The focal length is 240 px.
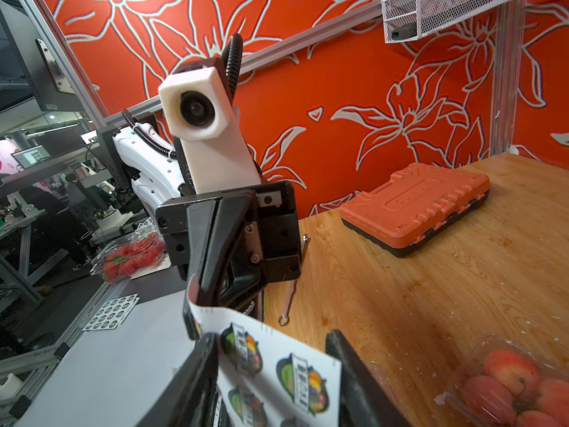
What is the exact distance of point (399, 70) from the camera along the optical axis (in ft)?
2.076

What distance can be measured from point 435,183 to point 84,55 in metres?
0.890

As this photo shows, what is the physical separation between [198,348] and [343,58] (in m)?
0.693

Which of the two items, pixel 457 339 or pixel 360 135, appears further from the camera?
pixel 360 135

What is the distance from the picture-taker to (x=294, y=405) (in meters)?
0.078

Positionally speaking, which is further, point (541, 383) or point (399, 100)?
point (399, 100)

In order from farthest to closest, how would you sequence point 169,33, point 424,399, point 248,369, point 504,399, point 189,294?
point 169,33, point 424,399, point 504,399, point 189,294, point 248,369

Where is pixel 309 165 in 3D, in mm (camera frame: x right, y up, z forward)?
(73, 137, 724)

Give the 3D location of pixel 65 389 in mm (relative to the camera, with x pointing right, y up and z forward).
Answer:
(-448, -336, 472)

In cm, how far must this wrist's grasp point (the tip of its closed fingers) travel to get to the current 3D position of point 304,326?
36.4

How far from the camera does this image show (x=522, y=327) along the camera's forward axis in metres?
0.336

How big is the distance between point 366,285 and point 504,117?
62.2 centimetres

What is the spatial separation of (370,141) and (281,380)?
2.367 ft

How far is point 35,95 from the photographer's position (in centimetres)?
53.4

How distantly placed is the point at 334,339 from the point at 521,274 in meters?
0.468

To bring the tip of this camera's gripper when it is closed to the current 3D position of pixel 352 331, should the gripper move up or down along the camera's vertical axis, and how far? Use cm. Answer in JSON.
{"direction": "down", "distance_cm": 13.0}

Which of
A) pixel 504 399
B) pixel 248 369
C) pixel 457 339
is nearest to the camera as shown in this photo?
pixel 248 369

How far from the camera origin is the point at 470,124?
710 mm

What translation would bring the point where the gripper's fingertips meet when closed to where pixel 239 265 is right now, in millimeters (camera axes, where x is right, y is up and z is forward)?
(-27, 15, 70)

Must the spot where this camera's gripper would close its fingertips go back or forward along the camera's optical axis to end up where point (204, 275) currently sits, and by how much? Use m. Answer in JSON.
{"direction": "forward", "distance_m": 0.019}

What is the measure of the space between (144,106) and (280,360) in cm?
69.9

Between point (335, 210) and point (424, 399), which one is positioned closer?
point (424, 399)

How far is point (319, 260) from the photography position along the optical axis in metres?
0.563

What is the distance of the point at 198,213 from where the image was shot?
15.0 cm

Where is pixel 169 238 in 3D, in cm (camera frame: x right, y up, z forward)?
(-8.7, -1.7, 17.6)

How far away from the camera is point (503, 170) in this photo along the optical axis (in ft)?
2.059

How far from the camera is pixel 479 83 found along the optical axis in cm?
66.2
